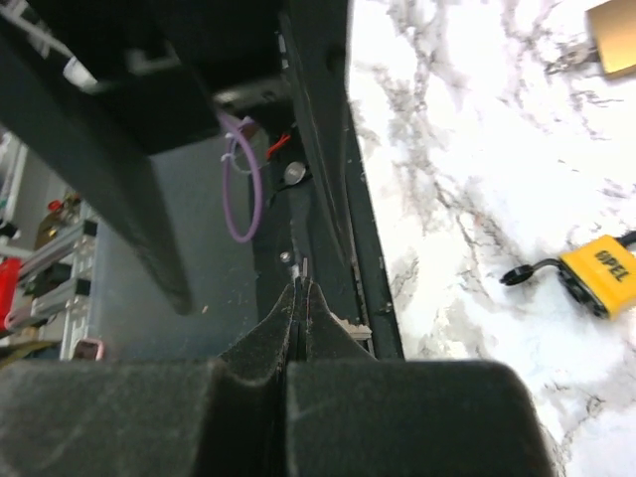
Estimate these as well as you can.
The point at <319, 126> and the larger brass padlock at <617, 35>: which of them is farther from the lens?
The larger brass padlock at <617, 35> is the more distant one.
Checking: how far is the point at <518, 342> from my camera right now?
The depth is 28.9 centimeters.
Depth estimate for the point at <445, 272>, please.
The point at <445, 272> sits about 33.5 centimeters away.
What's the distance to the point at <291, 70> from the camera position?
12.4 centimeters, roughly.
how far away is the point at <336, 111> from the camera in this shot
About 13.2 centimeters from the camera.
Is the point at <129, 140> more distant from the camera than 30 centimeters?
No.
